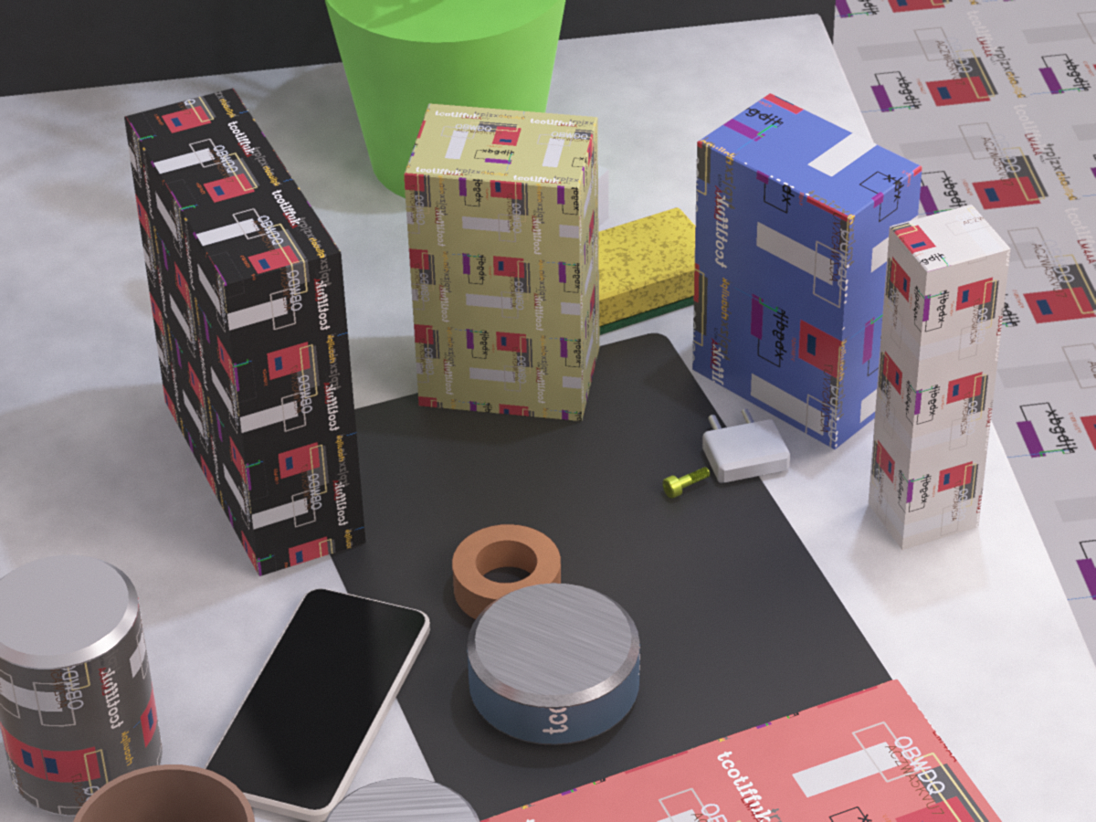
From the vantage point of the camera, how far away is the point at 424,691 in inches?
54.41

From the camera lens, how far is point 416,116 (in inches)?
64.37

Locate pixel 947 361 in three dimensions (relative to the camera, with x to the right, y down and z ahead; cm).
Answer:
(19.9, -2.5, 137.6)

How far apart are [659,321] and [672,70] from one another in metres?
0.259

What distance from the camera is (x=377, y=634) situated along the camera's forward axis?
1.402 metres

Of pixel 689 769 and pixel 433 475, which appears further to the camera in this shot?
pixel 433 475

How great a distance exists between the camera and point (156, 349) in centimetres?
159.1

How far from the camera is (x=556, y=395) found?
152.5cm

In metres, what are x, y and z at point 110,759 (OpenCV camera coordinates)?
(-0.206, 0.164, 1.302)

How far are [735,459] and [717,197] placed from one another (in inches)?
5.56

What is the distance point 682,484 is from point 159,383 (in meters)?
0.310

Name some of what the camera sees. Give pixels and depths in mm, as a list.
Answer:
- can [73, 680]: 1261 mm

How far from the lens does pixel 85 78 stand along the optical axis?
1.790 meters

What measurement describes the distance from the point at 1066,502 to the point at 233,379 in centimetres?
138.1

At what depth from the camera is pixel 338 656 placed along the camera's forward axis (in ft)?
4.561

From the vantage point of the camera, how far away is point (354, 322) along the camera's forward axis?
1606 millimetres

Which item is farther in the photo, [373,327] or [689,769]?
[373,327]

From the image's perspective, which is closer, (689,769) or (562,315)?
(689,769)
